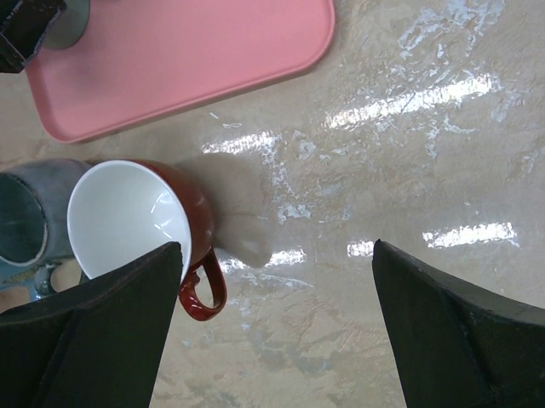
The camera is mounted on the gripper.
After a quarter turn to the right, which edge would the mug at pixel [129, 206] be closer to, the bottom or top? top
As the wrist camera sees it, which direction, right or left, brings the gripper toward contact with the mug? left
